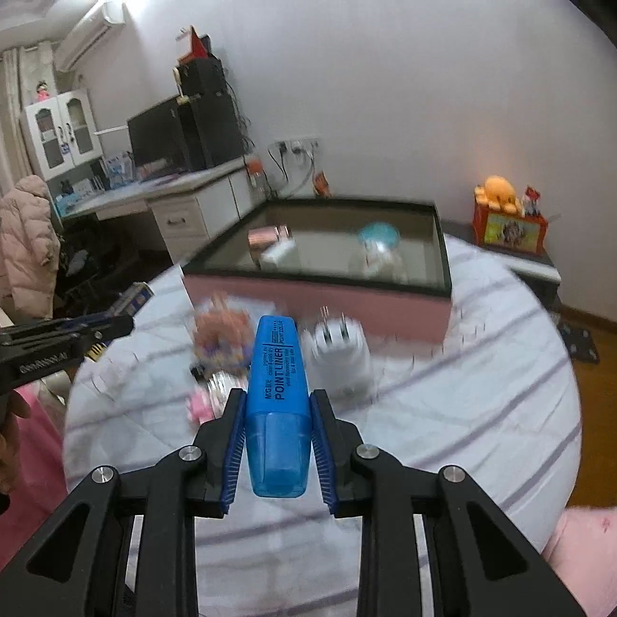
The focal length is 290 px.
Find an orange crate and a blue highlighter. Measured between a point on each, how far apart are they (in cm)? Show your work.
Orange crate: pixel (504, 230), depth ≈ 86.9 cm
Blue highlighter: pixel (277, 416), depth ≈ 10.0 cm
Offset in the image plane ≈ 100.9 cm
Depth offset = 86.9 − 10.0 = 76.9 cm
Distance = √(offset in the image plane² + depth offset²) = √(100.9² + 76.9²) = 126.9 cm
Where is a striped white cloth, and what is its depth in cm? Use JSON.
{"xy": [488, 401], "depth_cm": 18.1}
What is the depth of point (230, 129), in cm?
121.4
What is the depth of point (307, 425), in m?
0.101
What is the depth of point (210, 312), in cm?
23.6
